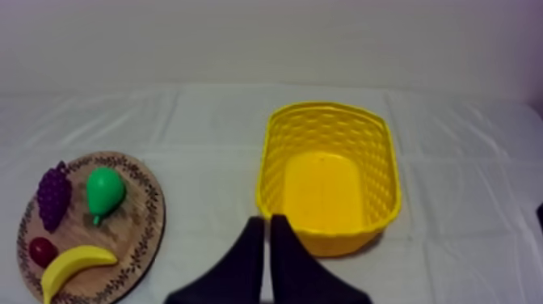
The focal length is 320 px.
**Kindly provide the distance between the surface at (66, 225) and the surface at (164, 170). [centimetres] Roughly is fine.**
21

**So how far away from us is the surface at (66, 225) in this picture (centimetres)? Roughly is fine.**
44

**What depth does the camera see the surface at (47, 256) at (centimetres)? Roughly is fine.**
38

